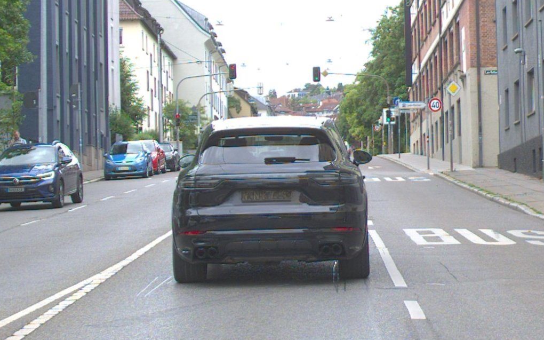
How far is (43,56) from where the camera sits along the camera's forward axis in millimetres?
63377

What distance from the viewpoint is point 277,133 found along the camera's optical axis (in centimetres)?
1767

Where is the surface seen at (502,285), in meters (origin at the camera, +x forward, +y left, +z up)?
(18.63, -2.35, -1.18)

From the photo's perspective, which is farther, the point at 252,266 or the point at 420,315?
the point at 252,266

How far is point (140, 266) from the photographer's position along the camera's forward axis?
21.1 metres

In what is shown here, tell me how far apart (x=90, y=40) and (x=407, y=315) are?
6591cm

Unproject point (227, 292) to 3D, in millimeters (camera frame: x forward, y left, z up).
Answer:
(17814, 432, -1184)

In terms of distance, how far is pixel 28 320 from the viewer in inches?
616

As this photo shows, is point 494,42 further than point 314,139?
Yes

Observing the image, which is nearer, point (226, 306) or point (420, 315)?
point (420, 315)

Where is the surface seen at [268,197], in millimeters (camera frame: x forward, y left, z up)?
(17133, 37, -252)

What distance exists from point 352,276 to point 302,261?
80 centimetres

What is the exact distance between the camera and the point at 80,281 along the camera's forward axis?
19.7 meters

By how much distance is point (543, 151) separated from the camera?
5376 cm

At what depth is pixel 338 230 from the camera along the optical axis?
1729 cm

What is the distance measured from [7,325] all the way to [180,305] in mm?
1857

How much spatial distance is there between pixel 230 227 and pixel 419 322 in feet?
10.1

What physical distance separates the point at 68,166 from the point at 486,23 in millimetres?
35017

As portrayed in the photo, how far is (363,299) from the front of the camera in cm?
1691

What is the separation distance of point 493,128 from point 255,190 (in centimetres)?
5698

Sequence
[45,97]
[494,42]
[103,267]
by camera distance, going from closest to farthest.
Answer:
[103,267]
[45,97]
[494,42]

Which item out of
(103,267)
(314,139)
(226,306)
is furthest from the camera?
(103,267)

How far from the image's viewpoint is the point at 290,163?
56.8 feet
